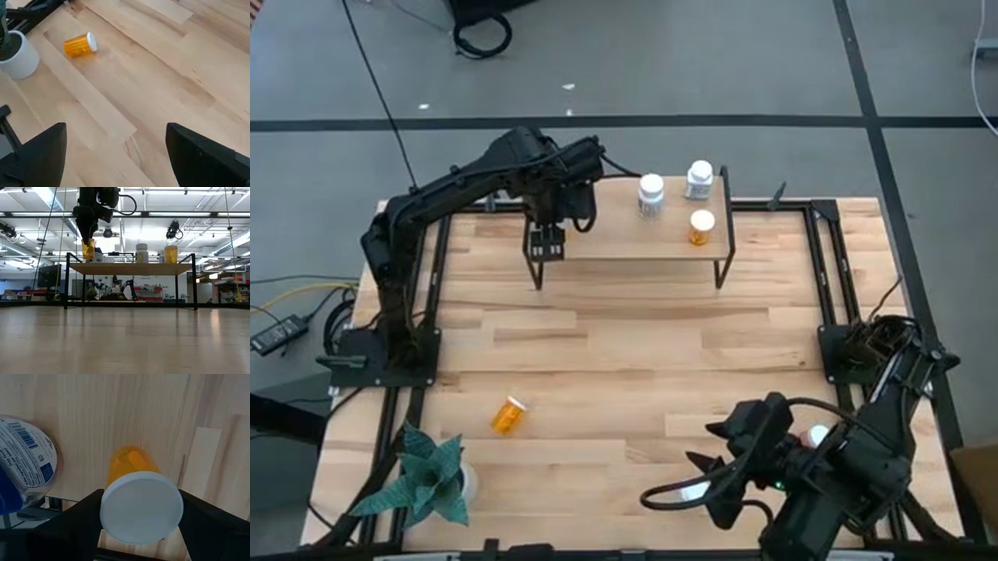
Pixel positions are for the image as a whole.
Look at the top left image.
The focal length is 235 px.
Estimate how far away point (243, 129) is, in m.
0.385
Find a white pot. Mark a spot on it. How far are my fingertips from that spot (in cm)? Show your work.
Where the fingertips would meet: pixel (119, 131), depth: about 10.9 cm
White pot: pixel (16, 57), depth: about 51.9 cm
Ahead = object depth - fingertip depth = 51.9 - 10.9 = 41.0 cm
Right of the fingertips: about -18.8 cm
Down from the fingertips: about -9.3 cm
Total distance = sqrt(ahead^2 + right^2 + down^2) = sqrt(41.0^2 + (-18.8)^2 + (-9.3)^2) = 46.1 cm
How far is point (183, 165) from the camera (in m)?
0.089
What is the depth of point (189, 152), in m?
0.085
